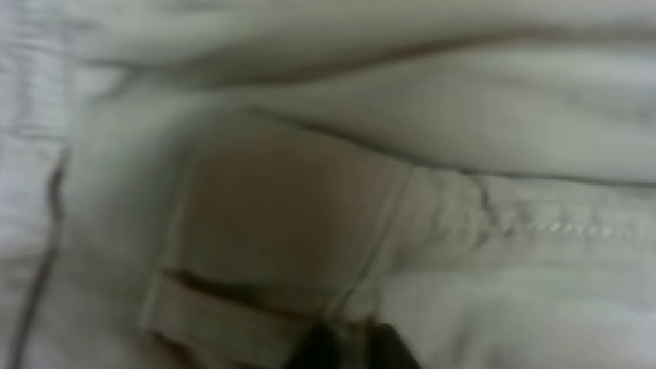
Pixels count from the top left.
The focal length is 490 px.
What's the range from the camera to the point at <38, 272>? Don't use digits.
four inches

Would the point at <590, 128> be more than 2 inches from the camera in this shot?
yep

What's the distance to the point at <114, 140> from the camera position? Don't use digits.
four inches

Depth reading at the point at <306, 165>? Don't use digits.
four inches

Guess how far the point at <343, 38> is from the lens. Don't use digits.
four inches

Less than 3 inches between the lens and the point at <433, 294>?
nope

